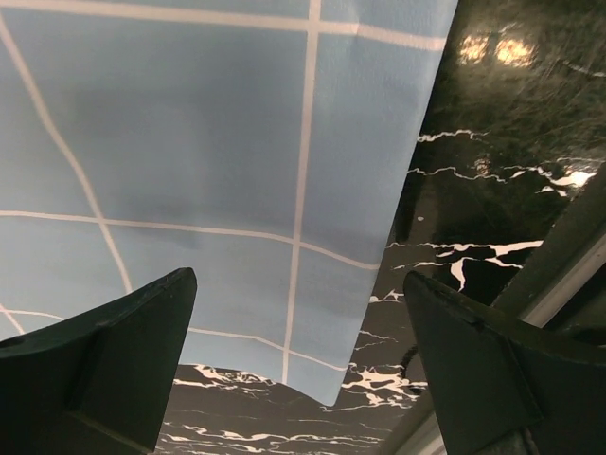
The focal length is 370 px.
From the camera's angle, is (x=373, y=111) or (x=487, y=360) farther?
(x=373, y=111)

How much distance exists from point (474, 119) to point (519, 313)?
14.9 cm

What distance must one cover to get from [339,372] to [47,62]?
0.20 meters

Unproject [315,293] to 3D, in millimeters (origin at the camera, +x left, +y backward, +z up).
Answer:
(-6, -178, -30)

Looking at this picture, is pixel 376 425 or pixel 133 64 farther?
pixel 376 425

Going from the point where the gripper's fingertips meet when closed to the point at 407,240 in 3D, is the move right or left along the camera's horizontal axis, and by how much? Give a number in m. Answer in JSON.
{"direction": "right", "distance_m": 0.045}

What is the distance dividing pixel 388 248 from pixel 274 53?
0.298 ft

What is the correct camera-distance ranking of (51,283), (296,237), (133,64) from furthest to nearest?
(51,283), (296,237), (133,64)

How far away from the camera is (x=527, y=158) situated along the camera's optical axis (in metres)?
0.12

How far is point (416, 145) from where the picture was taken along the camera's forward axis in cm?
12.1

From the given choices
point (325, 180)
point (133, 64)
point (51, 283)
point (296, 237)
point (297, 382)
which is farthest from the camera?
point (297, 382)

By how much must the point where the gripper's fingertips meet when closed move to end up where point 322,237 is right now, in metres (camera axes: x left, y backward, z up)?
(-0.009, -0.002, 0.017)

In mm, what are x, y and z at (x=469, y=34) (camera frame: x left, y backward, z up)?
(-44, -97, 52)

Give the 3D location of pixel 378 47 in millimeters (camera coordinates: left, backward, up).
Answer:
(-20, -99, 49)

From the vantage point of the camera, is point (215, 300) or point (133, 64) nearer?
point (133, 64)

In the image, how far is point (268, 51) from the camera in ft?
0.33

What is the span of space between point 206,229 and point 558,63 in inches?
5.13

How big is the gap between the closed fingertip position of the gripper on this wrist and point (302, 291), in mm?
30

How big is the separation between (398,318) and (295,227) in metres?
0.08

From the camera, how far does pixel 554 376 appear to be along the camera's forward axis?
0.206ft

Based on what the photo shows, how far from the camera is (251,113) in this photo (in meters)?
0.12

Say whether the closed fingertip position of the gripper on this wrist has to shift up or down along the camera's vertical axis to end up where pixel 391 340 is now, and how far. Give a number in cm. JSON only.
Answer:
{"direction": "down", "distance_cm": 4.3}

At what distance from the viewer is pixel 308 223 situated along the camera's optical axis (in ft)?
0.48

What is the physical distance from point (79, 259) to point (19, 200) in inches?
1.45

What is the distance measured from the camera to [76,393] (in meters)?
0.07

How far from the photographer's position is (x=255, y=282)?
0.577ft

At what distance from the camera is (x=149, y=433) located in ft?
0.35
